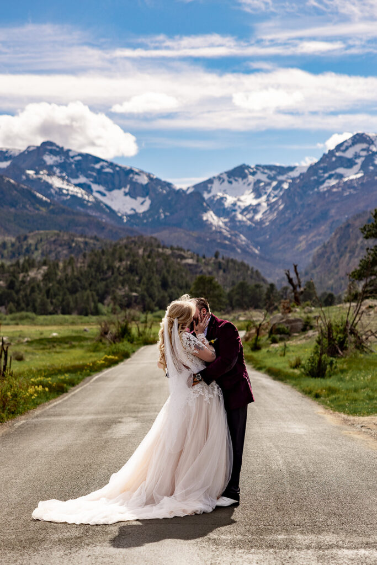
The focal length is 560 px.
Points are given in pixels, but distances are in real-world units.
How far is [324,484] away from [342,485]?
0.79 ft

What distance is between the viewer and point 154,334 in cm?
6700

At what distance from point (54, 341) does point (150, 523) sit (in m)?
64.9

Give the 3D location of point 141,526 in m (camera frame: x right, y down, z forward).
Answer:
(-0.54, 2.80, 6.49)

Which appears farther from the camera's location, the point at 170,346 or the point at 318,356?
the point at 318,356

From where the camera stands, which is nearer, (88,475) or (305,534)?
(305,534)

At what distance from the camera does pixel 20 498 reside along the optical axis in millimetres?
7766

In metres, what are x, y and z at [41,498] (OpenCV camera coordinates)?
(-2.02, 2.95, 7.72)

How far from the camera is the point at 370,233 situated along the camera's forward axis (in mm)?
36750

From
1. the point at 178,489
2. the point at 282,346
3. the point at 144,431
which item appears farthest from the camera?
the point at 282,346

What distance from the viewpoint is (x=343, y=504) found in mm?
6930

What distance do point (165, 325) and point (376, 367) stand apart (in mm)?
15915

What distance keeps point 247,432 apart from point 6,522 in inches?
267

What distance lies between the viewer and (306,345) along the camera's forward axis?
3803 centimetres

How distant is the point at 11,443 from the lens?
1224 centimetres

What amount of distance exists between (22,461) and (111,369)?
22.5 metres

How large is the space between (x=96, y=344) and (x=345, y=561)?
158 ft

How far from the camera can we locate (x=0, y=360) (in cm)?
1788

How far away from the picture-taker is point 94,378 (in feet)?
90.3

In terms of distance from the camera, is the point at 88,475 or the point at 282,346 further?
the point at 282,346

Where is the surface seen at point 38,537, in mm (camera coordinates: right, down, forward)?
(-1618, 2755, 6109)

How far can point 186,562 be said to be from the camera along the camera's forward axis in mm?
5219

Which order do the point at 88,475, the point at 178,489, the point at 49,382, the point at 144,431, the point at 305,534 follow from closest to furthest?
the point at 305,534 < the point at 178,489 < the point at 88,475 < the point at 144,431 < the point at 49,382
